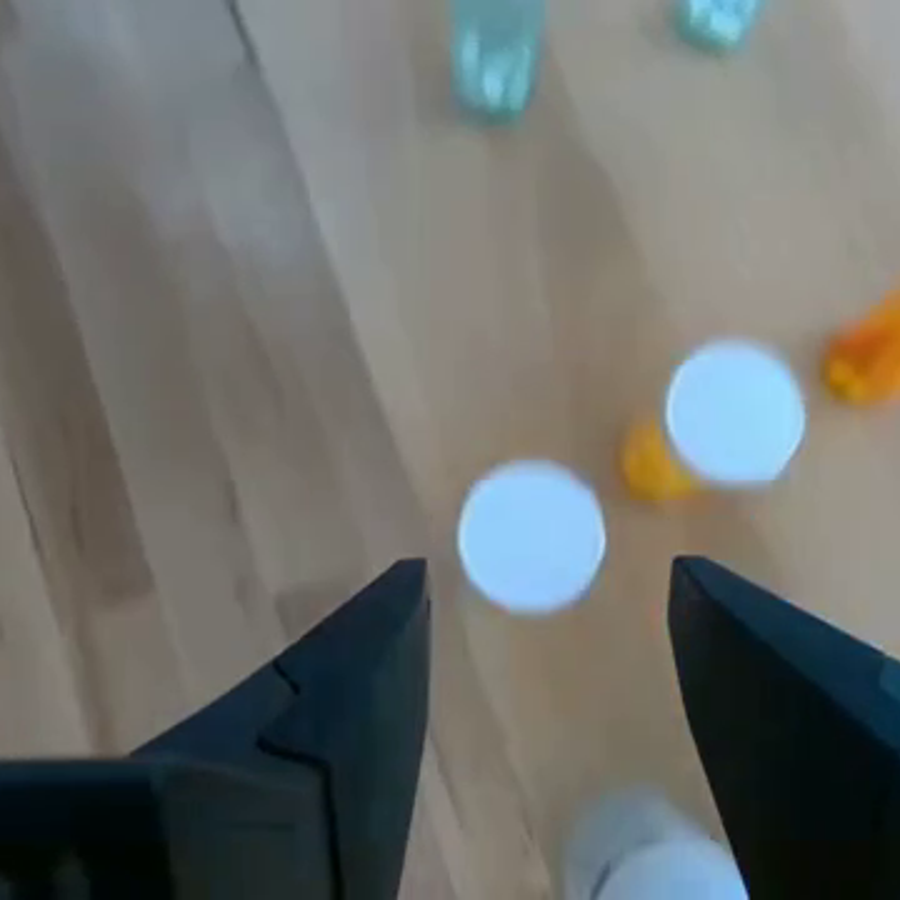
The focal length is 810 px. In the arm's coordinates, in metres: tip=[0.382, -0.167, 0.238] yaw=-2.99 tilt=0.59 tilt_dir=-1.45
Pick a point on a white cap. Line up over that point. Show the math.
White cap: at (533, 513)
Where the gripper would land: (543, 598)
Offset right in the image ≈ -0.001 m
Offset up in the image ≈ 0.015 m
Image right, in the arm's axes = (cos(yaw), sin(yaw)) = (cos(-2.99), sin(-2.99)) = (-0.989, -0.151)
Image up, in the arm's axes = (-sin(yaw), cos(yaw)) = (0.151, -0.989)
Move = offset right · image right + offset up · image up = -0.001 · (-0.989, -0.151) + 0.015 · (0.151, -0.989) = (0.003, -0.015) m
Target = tip + move = (0.382, -0.167) + (0.003, -0.015) = (0.385, -0.182) m
Distance to move = √(0.003² + (-0.015)²) = 0.015 m
Lined up before the move (within 0.02 m)? 0.015 < 0.02, so yes
